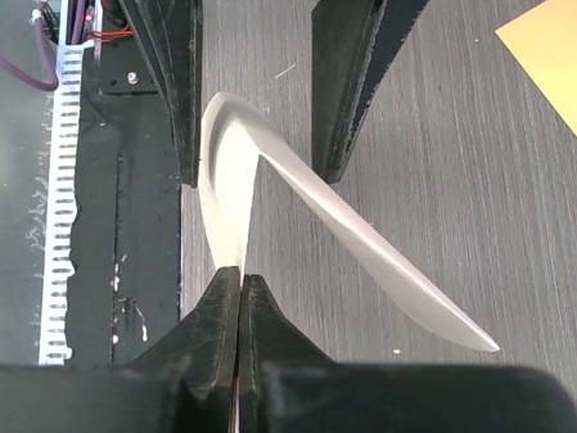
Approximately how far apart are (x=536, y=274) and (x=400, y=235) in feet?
0.400

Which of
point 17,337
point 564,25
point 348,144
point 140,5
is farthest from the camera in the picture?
point 564,25

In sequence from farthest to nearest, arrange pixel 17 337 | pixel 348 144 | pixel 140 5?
pixel 17 337
pixel 348 144
pixel 140 5

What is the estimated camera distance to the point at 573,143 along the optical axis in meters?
0.480

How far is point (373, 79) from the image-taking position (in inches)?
6.23

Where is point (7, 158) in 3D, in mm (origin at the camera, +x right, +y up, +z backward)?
(-273, 56, -467)

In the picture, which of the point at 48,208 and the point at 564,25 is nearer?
the point at 48,208

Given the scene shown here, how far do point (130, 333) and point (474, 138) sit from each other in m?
0.362

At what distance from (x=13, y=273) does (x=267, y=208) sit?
0.801 feet

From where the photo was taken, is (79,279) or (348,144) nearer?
(348,144)

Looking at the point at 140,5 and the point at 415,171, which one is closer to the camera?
the point at 140,5

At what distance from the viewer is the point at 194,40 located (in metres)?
0.138

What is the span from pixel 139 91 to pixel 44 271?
0.631 ft

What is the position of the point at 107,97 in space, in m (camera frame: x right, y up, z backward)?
(-0.177, 0.117, -0.480)

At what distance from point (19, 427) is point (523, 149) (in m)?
0.510

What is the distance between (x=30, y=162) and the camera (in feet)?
1.532

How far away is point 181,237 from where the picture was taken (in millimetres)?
459

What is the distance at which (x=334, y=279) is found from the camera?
0.453 meters

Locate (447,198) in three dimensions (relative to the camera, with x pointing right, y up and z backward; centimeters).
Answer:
(14.3, 1.6, -46.8)

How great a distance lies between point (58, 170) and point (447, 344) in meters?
0.390

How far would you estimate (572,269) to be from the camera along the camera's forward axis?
458 mm

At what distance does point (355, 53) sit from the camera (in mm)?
153

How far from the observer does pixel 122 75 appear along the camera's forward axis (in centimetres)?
48.0
